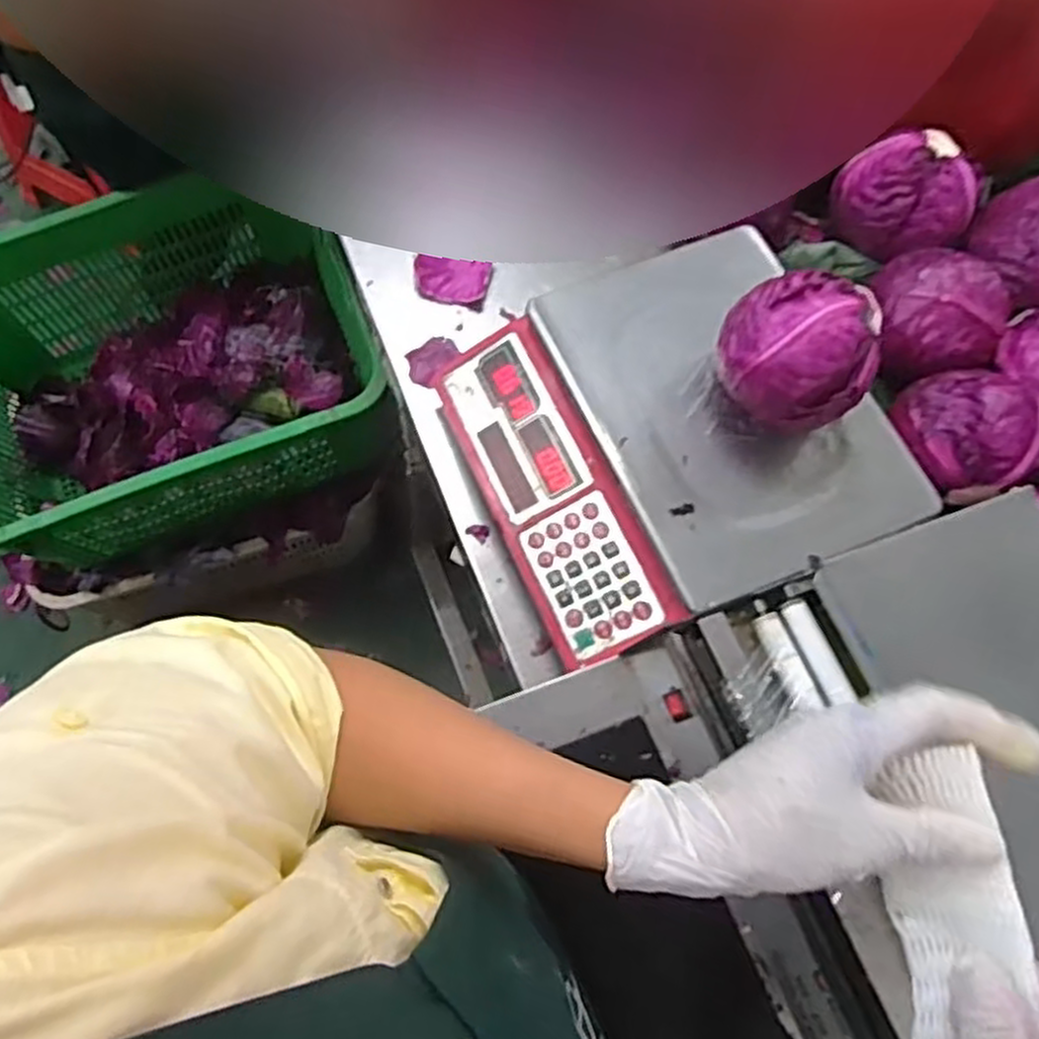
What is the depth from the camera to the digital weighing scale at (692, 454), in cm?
65.5
